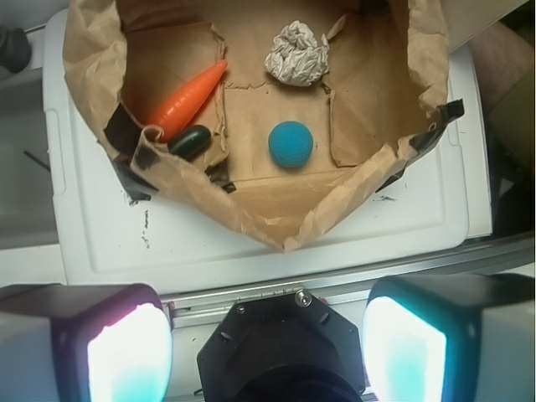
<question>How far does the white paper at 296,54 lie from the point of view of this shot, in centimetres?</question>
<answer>23.4 centimetres.</answer>
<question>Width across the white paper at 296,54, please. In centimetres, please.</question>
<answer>5.7 centimetres.</answer>
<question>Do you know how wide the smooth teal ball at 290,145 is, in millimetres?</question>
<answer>39 millimetres.</answer>
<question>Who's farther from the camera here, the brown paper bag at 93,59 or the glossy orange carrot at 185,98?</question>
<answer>The glossy orange carrot.</answer>
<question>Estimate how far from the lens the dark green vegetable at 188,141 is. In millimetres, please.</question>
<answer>246 millimetres.</answer>
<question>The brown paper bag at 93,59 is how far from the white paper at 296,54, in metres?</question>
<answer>0.160 metres.</answer>
